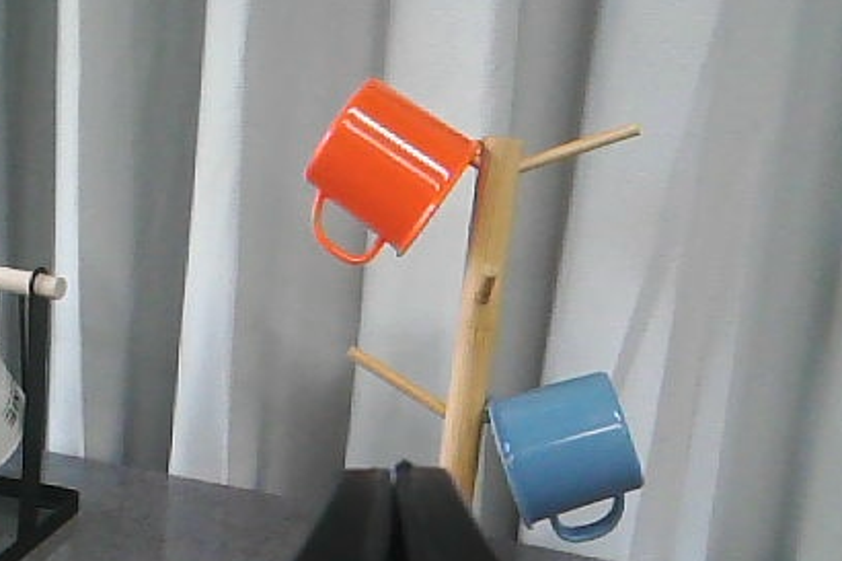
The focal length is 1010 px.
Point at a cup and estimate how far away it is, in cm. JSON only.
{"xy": [563, 438], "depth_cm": 53.0}
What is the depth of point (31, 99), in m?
0.783
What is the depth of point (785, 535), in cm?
69.2
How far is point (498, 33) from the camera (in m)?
0.662
